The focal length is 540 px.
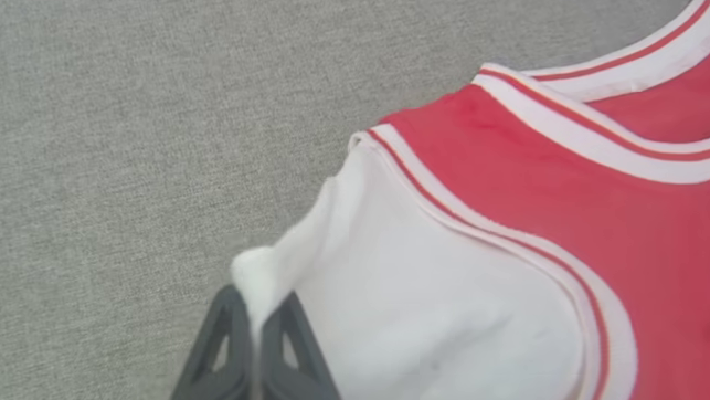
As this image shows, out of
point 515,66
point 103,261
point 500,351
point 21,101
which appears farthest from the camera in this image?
point 515,66

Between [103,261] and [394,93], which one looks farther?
[394,93]

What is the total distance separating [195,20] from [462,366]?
0.187 metres

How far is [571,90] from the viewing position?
244 millimetres

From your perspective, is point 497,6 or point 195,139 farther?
point 497,6

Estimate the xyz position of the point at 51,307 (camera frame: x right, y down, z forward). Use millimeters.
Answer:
(-106, 37, 173)

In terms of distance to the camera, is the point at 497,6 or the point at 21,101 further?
the point at 497,6

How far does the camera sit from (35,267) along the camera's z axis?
179 mm

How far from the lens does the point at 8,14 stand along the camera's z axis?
237 mm

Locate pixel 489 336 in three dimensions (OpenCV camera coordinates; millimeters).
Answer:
(38, 39, 156)

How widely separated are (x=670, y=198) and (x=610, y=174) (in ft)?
0.079

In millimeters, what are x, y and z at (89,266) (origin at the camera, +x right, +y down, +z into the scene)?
(-95, 23, 182)

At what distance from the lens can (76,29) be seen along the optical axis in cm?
23.5

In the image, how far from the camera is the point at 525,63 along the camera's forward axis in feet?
0.837

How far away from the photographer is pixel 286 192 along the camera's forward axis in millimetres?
208

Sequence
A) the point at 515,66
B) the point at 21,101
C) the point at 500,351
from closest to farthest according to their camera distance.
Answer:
1. the point at 500,351
2. the point at 21,101
3. the point at 515,66

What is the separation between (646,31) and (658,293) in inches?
5.46

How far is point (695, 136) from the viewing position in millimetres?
241

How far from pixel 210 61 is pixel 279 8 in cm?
4.4

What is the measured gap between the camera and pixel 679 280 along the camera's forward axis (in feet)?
0.658

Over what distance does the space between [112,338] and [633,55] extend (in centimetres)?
24.8

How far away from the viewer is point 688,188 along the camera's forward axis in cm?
22.5
